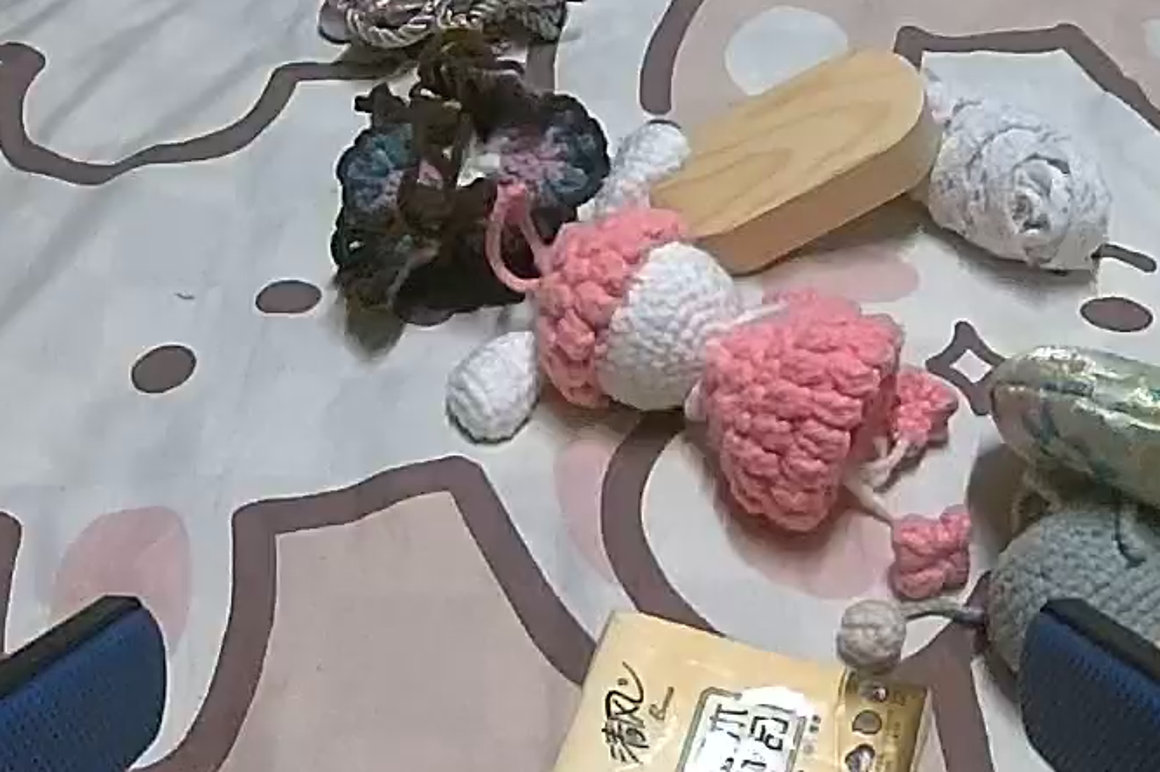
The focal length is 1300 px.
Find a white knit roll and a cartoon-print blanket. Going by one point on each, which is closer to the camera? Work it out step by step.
White knit roll: at (1013, 179), depth: about 37.7 cm
Cartoon-print blanket: at (39, 152), depth: about 45.1 cm
Depths: 37.7 < 45.1
Answer: white knit roll
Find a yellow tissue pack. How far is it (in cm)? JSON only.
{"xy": [736, 769], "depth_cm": 25.3}
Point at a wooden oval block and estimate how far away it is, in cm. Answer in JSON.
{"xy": [797, 160], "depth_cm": 38.4}
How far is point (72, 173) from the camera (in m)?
0.440
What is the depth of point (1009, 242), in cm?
38.3
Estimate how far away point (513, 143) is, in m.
0.373
